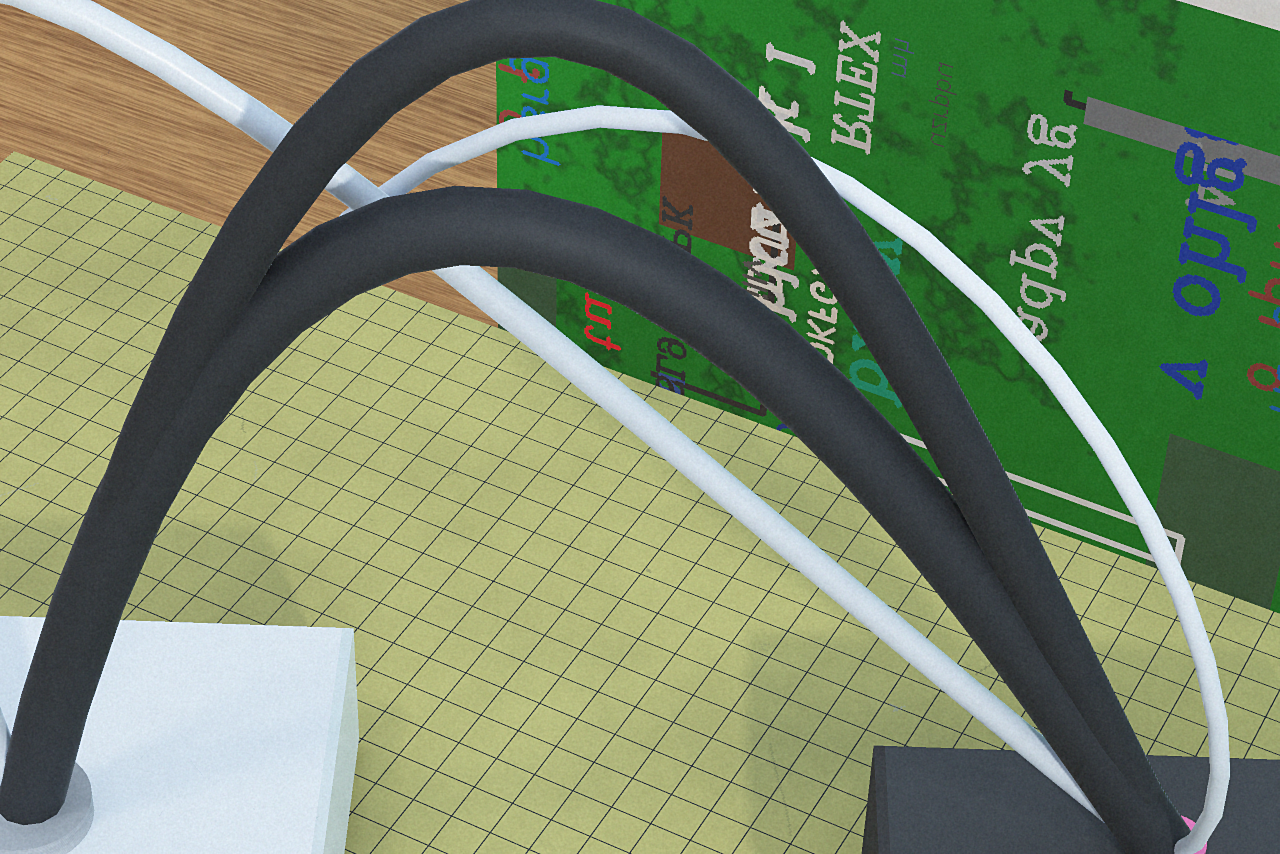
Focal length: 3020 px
Of pixel (x=977, y=541) and pixel (x=334, y=784), the lower depth value goes to pixel (x=977, y=541).
In camera coordinates, pixel (x=1183, y=582) has a depth of 0.488 metres.
Pixel (x=670, y=484) appears at a camera distance of 0.702 metres.
The camera is separated from pixel (x=1106, y=666) by 0.661 metres.
The distance between the lens and pixel (x=697, y=671) is 0.657 metres.
From the viewpoint of this photo, pixel (x=779, y=80) is 1.011 metres away.
